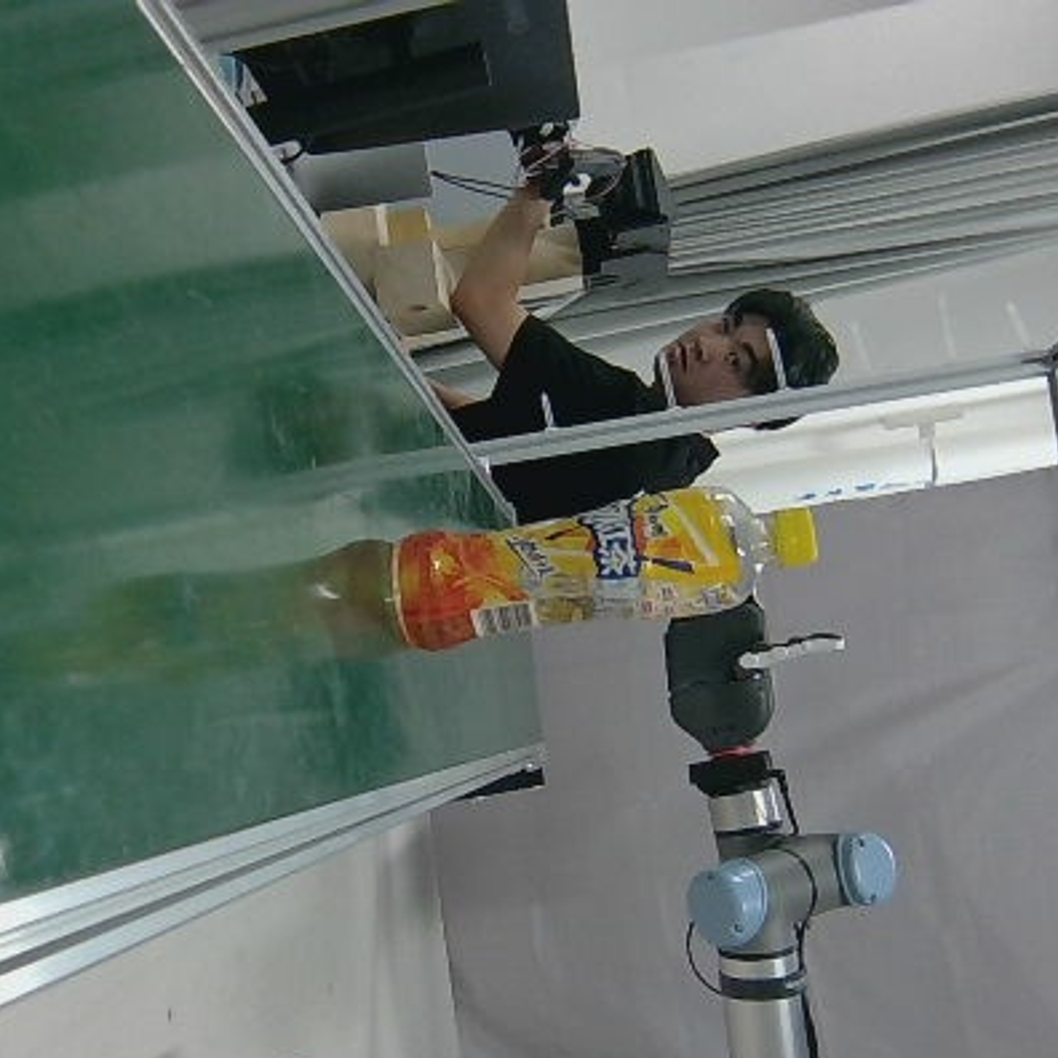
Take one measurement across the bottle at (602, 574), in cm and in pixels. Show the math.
Real size: about 5.9 cm
Endpoints: (593, 510), (608, 616)
Size in pixels = sqrt((608 - 593)^2 + (616 - 510)^2) = 107 px
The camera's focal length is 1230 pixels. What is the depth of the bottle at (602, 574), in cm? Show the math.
Depth = focal length * real size / size in pixels = 1230 * 5.9 / 107 = 67.8 cm
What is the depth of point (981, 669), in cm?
159.5
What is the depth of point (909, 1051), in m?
1.565
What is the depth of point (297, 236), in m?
0.542
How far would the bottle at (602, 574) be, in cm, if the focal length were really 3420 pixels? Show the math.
Depth = focal length * real size / size in pixels = 3420 * 5.9 / 107 = 188.6 cm
